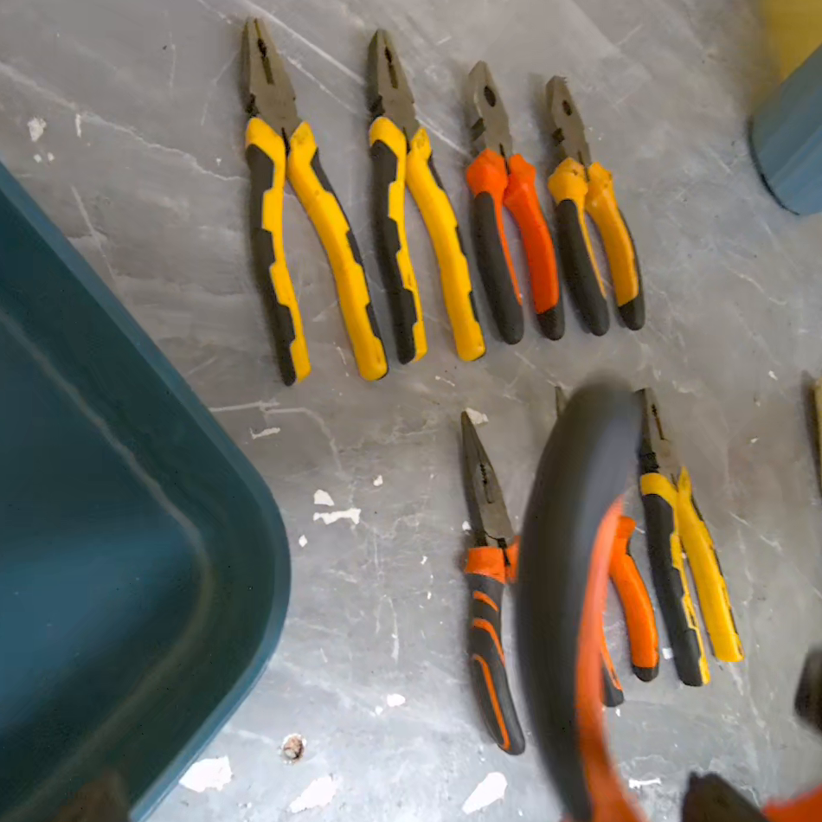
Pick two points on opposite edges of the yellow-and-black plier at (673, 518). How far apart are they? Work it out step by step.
True size ≈ 16.2 cm
Endpoints: (641, 389), (705, 645)
Size in pixels = √((705 - 641)² + (645 - 389)²) = 264 px
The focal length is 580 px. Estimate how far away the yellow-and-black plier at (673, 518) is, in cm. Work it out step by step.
Depth = focal length · true size / size in pixels = 580 · 16.2 / 264 = 35.6 cm
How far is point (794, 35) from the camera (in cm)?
59.8
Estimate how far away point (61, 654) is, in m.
0.211
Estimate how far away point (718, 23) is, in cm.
54.1
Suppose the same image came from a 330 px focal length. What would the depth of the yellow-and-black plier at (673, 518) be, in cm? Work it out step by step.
Depth = focal length · true size / size in pixels = 330 · 16.2 / 264 = 20.2 cm
